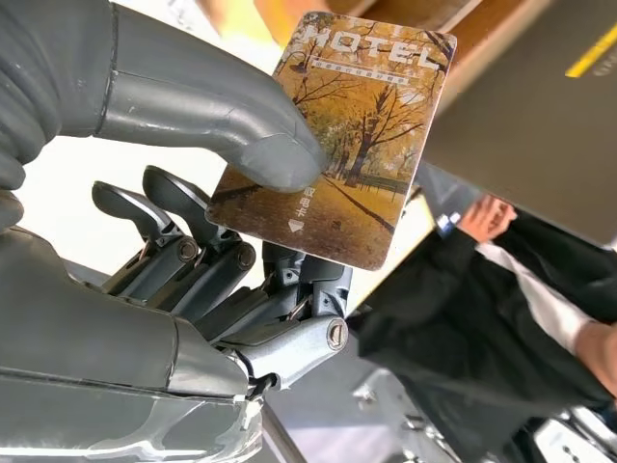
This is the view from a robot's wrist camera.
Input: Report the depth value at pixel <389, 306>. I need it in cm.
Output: Somewhere near 80.5 centimetres.
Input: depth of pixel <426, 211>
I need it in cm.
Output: It's 63.3 centimetres away.
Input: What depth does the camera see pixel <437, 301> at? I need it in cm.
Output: That's 81.1 centimetres.
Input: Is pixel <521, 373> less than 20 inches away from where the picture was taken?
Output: No.
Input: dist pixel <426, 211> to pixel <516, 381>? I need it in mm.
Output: Around 375 millimetres.
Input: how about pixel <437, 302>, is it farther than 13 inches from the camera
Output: Yes.
